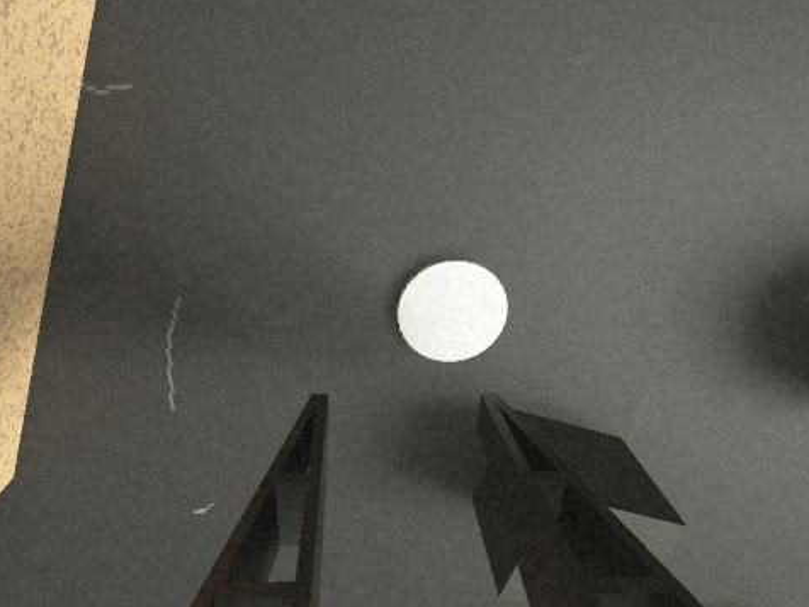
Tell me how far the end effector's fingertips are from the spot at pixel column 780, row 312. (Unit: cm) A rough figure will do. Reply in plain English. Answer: The spot at pixel column 780, row 312 lies roughly 9 centimetres from the fingertips.
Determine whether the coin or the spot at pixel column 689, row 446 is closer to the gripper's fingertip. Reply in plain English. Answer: Of the spot at pixel column 689, row 446 and the coin, the fingertips are closer to the coin.
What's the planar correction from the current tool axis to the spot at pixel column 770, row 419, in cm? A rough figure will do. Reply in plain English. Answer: The in-plane displacement between the gripper axis and the spot at pixel column 770, row 419 amounts to 9 centimetres to the right and 2 centimetres down.
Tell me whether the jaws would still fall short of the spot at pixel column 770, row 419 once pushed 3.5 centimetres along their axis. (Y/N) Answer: N
